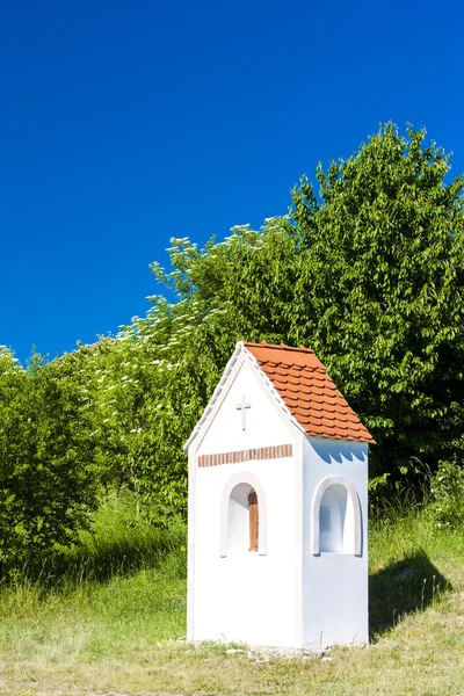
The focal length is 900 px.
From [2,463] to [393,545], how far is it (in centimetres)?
915

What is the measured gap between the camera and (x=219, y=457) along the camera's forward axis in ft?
49.6

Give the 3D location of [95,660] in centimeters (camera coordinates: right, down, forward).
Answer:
(-201, 462, 1332)

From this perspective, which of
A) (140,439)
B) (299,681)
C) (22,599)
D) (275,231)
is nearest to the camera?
(299,681)

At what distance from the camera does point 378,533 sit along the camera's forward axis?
1994 centimetres

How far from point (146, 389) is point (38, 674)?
61.5 feet

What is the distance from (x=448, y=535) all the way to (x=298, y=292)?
6601 millimetres

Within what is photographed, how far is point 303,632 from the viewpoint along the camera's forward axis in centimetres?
1320

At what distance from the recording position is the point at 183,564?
21.9 meters

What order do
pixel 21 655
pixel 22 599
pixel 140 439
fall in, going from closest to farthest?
pixel 21 655 → pixel 22 599 → pixel 140 439

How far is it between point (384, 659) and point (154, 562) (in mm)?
11017

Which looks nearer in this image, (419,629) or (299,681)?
(299,681)

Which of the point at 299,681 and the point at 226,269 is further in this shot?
the point at 226,269

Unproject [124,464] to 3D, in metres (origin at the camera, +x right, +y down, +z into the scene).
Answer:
(-3.53, 3.84, 29.69)

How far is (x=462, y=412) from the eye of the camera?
72.5 feet

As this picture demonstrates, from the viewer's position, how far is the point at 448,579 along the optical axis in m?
16.3

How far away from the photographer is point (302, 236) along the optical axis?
81.9 ft

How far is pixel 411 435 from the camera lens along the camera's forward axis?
21.5 metres

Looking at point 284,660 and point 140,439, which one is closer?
point 284,660

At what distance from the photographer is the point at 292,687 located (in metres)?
11.3

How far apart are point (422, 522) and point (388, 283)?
555 centimetres

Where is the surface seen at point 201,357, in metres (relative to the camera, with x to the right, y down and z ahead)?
(-0.78, 0.25, 22.84)

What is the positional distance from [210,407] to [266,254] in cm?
892
